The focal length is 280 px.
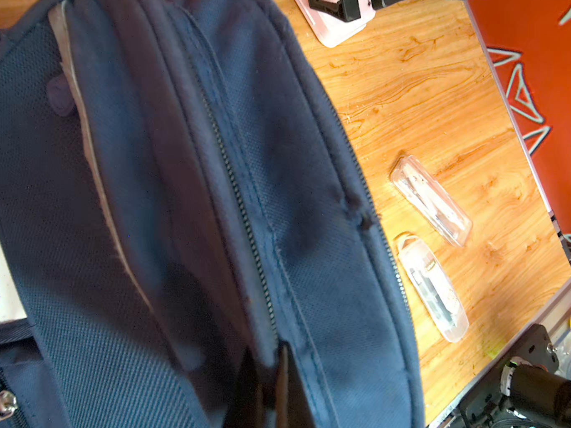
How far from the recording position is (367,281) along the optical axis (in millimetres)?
89

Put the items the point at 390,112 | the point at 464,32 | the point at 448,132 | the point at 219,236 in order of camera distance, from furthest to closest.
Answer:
1. the point at 464,32
2. the point at 448,132
3. the point at 390,112
4. the point at 219,236

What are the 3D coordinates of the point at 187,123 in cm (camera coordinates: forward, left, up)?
(7.6, 2.8, 2.4)

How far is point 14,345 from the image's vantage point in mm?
164

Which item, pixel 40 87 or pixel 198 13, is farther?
pixel 40 87

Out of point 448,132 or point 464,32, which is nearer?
point 448,132

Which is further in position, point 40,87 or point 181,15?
point 40,87

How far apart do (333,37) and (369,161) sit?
6.14 inches

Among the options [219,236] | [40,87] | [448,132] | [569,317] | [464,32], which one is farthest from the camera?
[569,317]

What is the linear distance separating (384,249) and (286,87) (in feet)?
0.185

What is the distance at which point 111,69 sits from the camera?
8.9 cm

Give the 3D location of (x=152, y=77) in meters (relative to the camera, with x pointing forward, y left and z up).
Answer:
(0.080, 0.040, 0.039)

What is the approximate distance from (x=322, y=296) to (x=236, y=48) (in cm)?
8.2

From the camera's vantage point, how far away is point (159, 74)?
78mm

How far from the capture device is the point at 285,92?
8.7 cm

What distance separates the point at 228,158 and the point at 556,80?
2.186ft

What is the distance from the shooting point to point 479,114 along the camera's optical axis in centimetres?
47.1

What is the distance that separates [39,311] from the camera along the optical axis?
0.431 feet

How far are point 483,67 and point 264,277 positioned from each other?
58.2cm

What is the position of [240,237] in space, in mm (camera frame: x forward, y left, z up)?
(79, 13, -6)

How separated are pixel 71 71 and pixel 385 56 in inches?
16.34

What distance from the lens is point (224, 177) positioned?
0.078 m

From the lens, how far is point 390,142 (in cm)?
39.4
